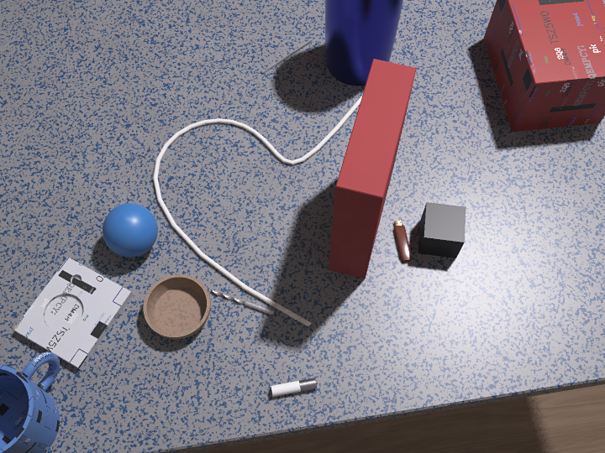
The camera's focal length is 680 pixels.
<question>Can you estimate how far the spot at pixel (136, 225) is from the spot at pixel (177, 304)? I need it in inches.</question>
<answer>4 inches</answer>
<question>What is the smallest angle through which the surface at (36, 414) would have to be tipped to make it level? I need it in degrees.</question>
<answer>90°</answer>
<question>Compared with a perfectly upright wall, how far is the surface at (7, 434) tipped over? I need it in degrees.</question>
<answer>90°</answer>
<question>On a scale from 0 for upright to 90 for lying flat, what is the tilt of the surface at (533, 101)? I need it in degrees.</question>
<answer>0°</answer>
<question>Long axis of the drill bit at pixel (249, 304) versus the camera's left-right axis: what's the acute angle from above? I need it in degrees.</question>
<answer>21°</answer>
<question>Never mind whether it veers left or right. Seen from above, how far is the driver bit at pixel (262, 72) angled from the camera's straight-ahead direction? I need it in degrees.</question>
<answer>50°</answer>
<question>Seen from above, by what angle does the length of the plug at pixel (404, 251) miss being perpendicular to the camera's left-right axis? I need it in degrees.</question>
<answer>8°</answer>
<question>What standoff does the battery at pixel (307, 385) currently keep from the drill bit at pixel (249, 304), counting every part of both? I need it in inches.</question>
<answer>3 inches</answer>
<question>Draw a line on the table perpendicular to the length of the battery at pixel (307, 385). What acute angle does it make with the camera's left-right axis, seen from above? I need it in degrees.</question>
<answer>80°</answer>
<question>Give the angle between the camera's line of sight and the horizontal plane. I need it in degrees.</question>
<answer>64°</answer>
